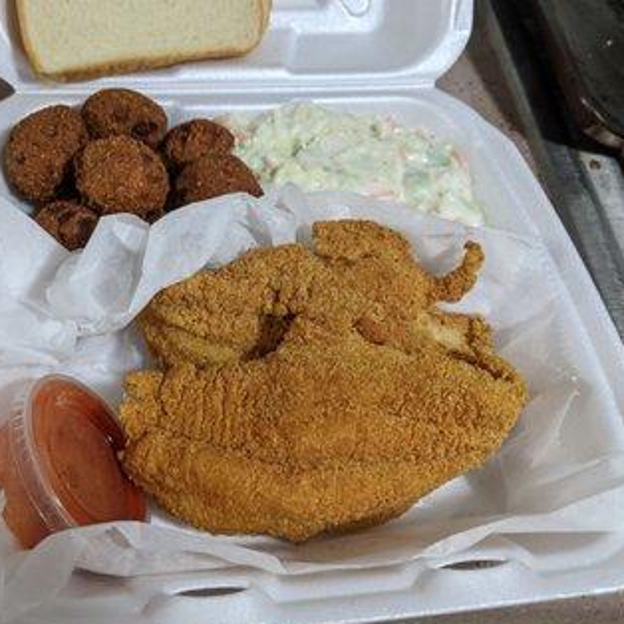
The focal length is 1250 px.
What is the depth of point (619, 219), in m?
0.492
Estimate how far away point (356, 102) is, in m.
0.506
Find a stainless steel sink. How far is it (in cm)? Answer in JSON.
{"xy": [599, 175], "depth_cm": 50.7}
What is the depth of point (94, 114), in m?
0.477
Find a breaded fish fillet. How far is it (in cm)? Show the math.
Position in the image: (314, 386)
Edge pixels: (128, 430), (489, 346)
Size in pixels = sqrt((489 - 128)^2 + (430 - 346)^2) = 371 px
Actual size ≈ 11.7 cm
Distance from the camera = focal length * actual size / size in pixels = 1250 * 11.7 / 371 = 39.4 cm
